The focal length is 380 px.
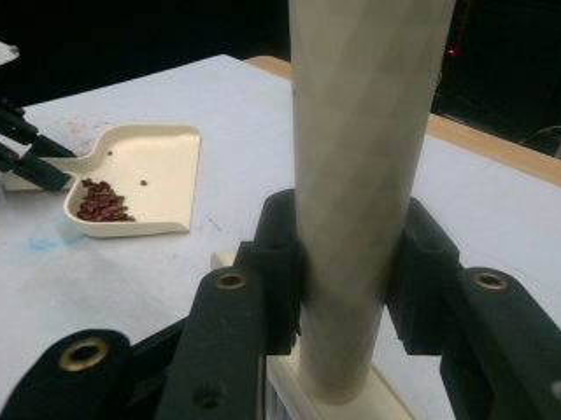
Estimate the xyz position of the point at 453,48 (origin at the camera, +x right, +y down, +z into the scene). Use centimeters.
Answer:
(85.5, -80.4, 182.1)

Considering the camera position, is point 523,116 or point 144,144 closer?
point 144,144

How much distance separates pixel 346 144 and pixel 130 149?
419mm

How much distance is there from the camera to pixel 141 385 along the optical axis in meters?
0.06

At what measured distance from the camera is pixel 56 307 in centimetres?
28.1

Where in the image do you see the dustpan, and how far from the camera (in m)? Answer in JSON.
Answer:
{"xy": [151, 158], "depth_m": 0.426}

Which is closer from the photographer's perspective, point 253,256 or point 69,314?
point 253,256

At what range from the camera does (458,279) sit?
70 millimetres

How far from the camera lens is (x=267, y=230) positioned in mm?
85

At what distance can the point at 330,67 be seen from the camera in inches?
2.30

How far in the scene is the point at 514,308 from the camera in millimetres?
60

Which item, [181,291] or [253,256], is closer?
[253,256]

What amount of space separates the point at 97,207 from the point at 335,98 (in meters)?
0.33

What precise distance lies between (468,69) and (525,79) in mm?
316

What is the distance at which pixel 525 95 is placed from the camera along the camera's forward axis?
1563 mm

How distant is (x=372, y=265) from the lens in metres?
0.08

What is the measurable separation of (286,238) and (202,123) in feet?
1.45

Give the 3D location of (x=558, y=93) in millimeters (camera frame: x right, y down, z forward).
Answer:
(1100, -463, 1423)
